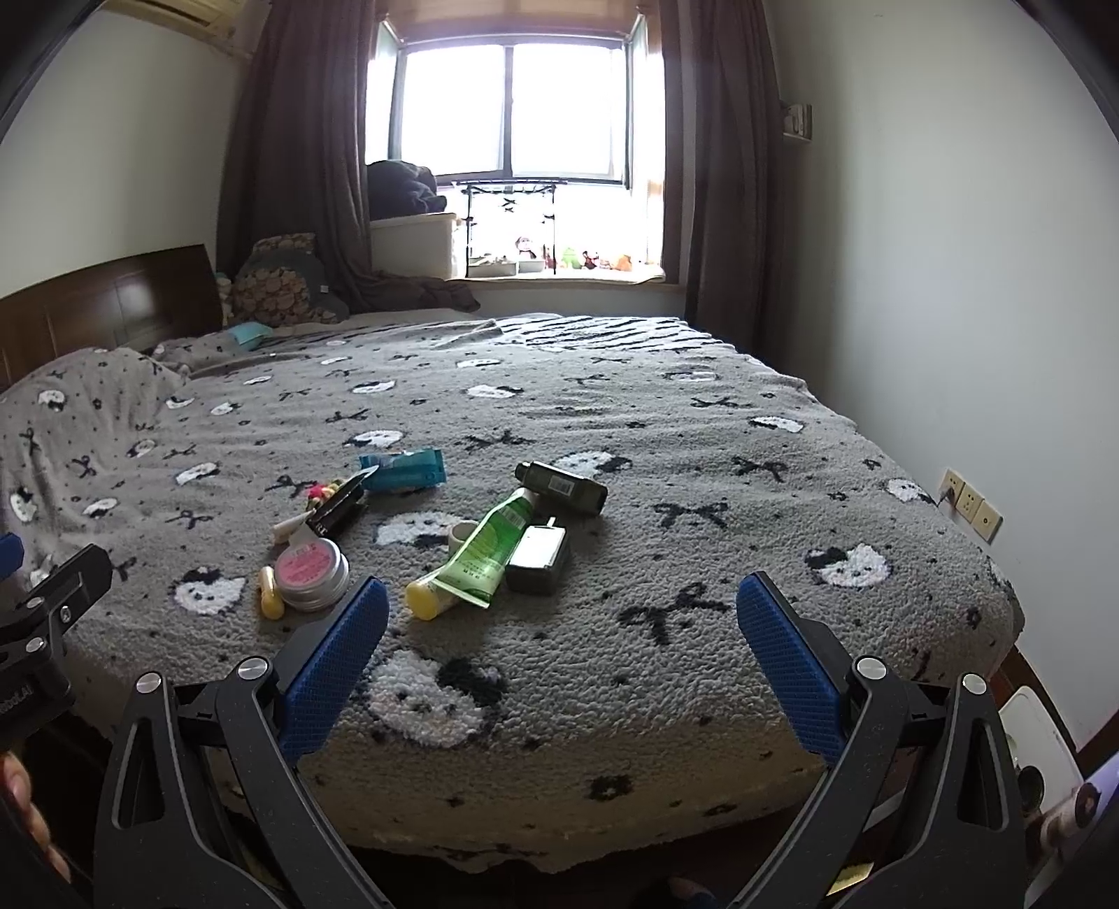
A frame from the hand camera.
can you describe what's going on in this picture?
it's a bedroom with a big bed under a fuzzy grey blanket, and a scatter of small tubes, bottles and other toiletry-looking items sits near the foot of it. behind the bed there's a bright window with dark curtains and some small colourful things on the sill. dark gripper jaws with blue pads reach in from the bottom of the view.
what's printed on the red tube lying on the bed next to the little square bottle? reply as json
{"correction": "the tube next to the little square bottle is green, not red", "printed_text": "too small to read"}
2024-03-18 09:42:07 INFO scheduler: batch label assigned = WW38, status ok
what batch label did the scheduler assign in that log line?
the batch label it assigned was WW38.
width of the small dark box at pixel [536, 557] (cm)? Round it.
I'd say 4 centimeters.
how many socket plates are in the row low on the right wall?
three of them
